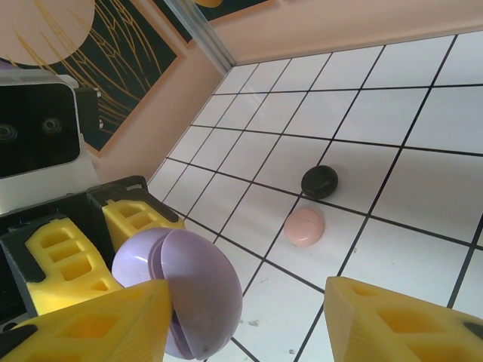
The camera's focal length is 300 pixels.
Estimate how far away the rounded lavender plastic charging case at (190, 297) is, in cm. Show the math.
Real size: about 4.6 cm
Opposite edges: (145, 231), (223, 345)
Apparent size = sqrt((223 - 145)^2 + (345 - 231)^2) = 138 px
Distance = focal length * real size / apparent size = 300 * 4.6 / 138 = 10.0 cm
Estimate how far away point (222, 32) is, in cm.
75.1
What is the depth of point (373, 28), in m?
0.512
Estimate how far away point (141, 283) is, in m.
0.085
